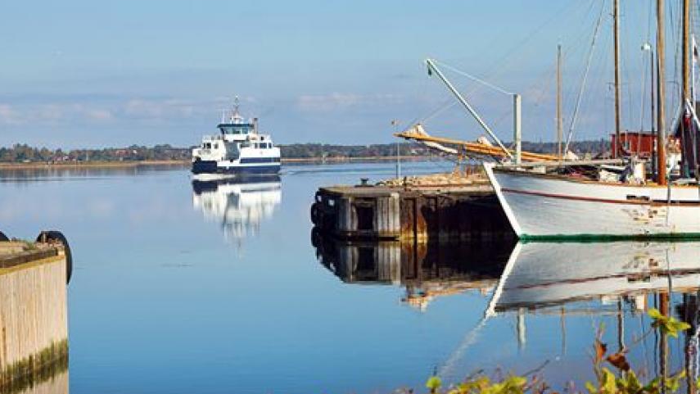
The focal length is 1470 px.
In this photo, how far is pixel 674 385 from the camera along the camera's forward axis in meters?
8.28

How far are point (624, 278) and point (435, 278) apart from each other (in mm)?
6191

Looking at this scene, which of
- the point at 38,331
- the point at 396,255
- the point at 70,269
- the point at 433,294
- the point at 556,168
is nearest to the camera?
the point at 38,331

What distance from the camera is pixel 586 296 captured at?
39495 mm

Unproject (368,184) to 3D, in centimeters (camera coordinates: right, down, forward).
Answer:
(97, -66, 7901)

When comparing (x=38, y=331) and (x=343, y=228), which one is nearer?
(x=38, y=331)

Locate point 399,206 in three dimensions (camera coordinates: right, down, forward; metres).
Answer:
(2.09, 0.42, 62.49)

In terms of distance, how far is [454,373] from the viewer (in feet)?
85.3

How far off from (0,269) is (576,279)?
25705 mm

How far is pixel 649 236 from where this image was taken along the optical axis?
191ft

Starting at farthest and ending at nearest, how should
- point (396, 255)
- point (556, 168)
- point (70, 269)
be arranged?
point (556, 168), point (396, 255), point (70, 269)

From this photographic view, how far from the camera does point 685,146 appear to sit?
223ft

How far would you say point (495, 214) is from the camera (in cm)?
6402

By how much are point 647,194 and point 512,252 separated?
20.1 feet

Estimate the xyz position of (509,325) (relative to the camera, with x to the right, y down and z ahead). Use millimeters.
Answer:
(3694, 2974, 33946)

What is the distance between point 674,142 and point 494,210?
13.9 m

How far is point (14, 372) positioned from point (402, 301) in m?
20.0

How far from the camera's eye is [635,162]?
59321 mm

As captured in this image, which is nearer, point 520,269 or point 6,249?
point 6,249

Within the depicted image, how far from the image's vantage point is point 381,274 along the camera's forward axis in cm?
4950

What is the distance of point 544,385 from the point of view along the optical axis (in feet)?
27.6

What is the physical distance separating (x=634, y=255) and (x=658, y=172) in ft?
24.1
